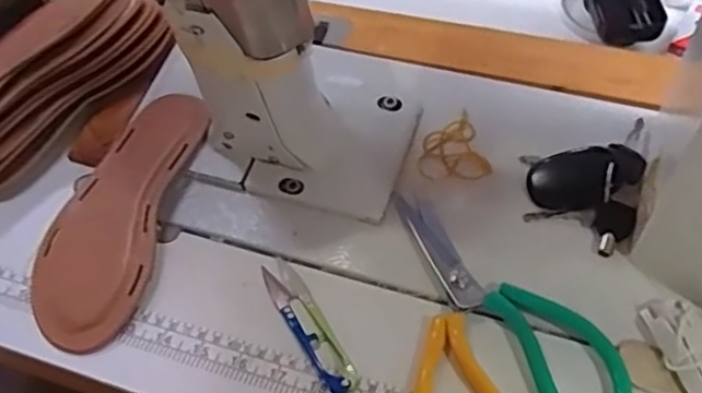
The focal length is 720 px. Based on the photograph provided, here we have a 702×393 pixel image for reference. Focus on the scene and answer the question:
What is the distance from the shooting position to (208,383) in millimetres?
423

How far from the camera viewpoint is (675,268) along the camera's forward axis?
420 mm

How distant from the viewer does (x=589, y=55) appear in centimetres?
52.6

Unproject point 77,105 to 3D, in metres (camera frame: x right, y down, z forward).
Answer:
(-0.204, -0.068, 0.532)

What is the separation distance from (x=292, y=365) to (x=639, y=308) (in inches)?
8.23

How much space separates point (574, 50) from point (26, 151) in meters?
0.409

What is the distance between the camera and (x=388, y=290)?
0.453 meters

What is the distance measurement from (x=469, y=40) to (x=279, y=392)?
0.980 ft

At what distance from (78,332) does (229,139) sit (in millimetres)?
155

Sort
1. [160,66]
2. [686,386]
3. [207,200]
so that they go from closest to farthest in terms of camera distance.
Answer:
[686,386] → [207,200] → [160,66]

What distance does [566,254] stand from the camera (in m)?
0.450

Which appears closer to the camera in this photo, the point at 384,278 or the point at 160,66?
the point at 384,278

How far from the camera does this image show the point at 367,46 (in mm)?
555

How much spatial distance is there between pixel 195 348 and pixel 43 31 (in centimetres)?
26.7

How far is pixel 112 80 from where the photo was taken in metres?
0.537

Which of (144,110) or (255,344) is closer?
(255,344)

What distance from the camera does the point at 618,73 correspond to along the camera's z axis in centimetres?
51.1

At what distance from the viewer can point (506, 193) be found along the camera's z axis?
1.558 feet

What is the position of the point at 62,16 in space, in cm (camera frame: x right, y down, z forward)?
(-21.5, -13.4, 53.0)

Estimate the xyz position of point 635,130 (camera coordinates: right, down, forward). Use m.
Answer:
(0.192, -0.045, 0.482)

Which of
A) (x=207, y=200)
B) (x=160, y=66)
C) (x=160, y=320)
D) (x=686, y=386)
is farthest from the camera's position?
(x=160, y=66)

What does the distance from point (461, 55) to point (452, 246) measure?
162 mm

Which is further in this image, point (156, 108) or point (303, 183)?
point (156, 108)
